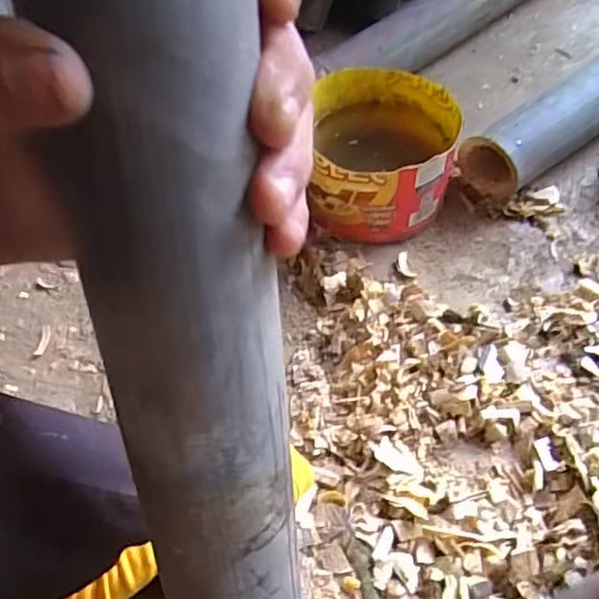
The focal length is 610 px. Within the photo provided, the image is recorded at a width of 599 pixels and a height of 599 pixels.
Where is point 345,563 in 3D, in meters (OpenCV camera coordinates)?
(0.034, 0.194, 0.441)

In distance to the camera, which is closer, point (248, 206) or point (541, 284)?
point (248, 206)

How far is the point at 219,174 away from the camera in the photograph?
0.156 metres

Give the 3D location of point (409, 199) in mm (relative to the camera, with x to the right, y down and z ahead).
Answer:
(100, -91, 550)

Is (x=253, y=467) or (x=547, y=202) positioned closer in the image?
(x=253, y=467)

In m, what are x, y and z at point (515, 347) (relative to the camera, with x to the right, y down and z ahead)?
(0.184, 0.041, 0.512)

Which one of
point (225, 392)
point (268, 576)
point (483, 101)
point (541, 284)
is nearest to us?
point (225, 392)

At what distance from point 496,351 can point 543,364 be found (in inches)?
1.82

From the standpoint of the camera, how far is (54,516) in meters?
0.270

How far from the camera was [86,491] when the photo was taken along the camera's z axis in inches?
10.87

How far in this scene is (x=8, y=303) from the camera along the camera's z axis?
0.604m

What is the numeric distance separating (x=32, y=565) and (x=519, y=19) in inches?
29.35

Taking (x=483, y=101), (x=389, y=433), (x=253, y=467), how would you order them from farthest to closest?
(x=483, y=101)
(x=389, y=433)
(x=253, y=467)

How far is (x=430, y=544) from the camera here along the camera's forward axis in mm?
437

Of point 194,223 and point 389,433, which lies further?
point 389,433

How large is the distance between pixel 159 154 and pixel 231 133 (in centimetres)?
2.0

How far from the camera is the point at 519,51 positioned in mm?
710

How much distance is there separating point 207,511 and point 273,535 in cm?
3.4

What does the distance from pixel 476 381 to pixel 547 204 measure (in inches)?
8.45

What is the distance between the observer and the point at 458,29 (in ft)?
2.250

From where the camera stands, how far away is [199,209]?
0.155 metres

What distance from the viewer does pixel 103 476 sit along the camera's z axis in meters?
0.284

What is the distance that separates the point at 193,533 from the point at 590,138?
56.6 centimetres
